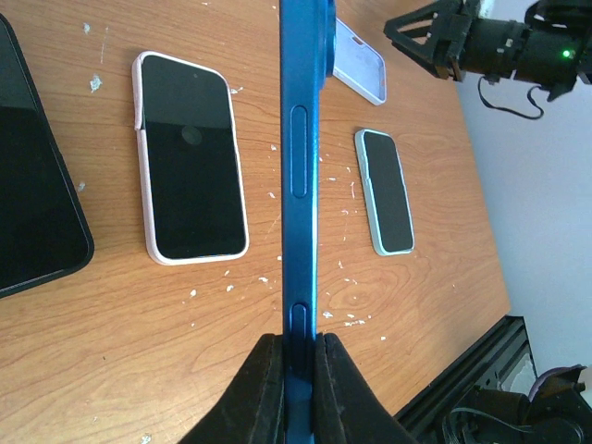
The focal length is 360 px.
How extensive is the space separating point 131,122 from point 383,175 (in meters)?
0.289

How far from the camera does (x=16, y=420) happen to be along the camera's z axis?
0.175 metres

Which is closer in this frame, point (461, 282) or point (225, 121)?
point (225, 121)

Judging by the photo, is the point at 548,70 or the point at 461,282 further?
the point at 461,282

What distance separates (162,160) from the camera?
24.2cm

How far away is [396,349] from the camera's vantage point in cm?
40.4

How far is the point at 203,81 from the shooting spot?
0.914 ft

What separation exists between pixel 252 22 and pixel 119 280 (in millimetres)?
271

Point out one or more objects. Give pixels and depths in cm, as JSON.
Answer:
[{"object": "empty case", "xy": [359, 72], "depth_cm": 46.2}, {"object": "blue phone", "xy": [299, 166], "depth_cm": 7.2}]

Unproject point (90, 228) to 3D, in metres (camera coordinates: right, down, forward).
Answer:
(-0.121, 0.003, 0.214)

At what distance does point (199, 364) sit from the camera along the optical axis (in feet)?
0.799

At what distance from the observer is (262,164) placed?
0.320m

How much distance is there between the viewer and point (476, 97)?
730 millimetres

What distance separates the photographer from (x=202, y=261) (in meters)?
0.250

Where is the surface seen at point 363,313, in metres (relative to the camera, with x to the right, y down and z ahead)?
(0.073, 0.093, 0.375)

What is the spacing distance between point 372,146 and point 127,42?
10.96 inches

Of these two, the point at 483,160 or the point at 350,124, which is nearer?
the point at 350,124

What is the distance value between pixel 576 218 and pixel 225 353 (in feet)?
2.220
